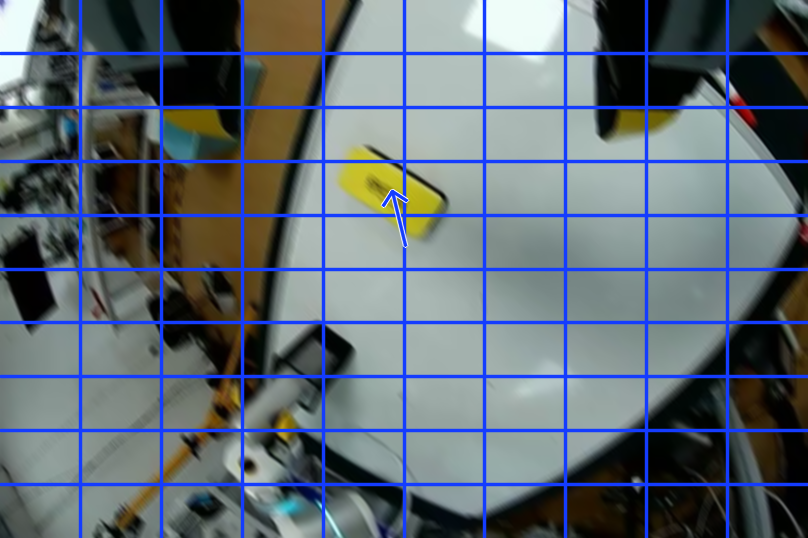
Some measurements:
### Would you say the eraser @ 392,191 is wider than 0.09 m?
nope

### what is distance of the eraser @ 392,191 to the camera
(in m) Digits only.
0.315

